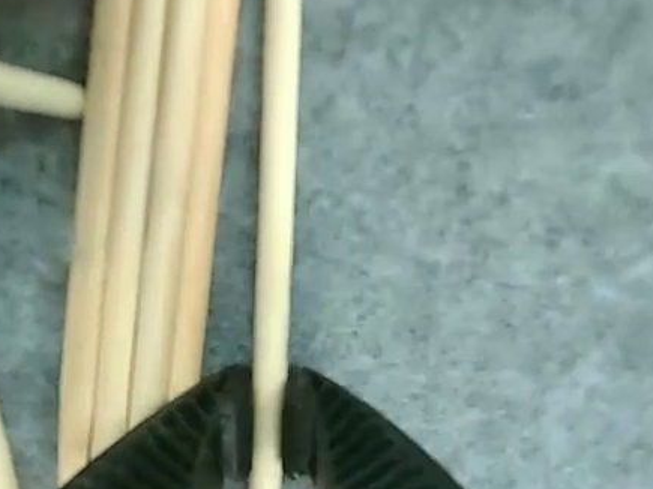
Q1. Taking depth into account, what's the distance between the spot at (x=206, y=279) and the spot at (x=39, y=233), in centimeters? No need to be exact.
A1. Just about 3 centimeters.

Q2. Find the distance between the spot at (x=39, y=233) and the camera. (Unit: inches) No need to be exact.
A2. The depth is 4 inches.

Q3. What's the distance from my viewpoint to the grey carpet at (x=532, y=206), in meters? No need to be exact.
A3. I'd estimate 0.11 meters.

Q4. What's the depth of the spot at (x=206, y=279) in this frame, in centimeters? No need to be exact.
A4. 11 centimeters.

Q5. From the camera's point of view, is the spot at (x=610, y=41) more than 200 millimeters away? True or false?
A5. False.

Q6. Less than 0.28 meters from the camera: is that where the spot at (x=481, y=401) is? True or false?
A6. True.

